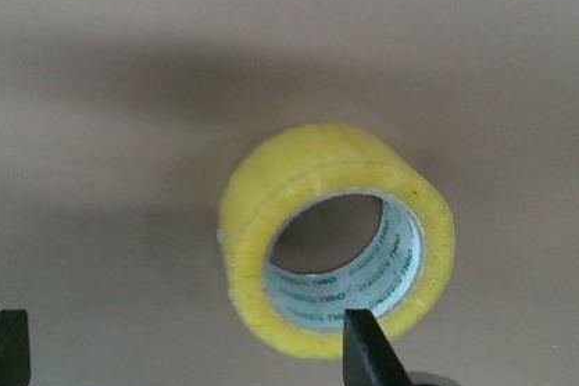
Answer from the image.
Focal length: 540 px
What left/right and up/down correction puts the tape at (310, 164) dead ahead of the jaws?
right: 0.05 metres, up: 0.04 metres
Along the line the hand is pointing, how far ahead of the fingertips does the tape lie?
0.08 metres
